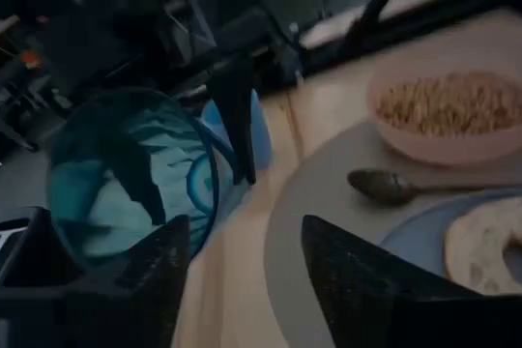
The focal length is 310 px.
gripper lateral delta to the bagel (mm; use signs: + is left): -214
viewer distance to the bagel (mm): 258
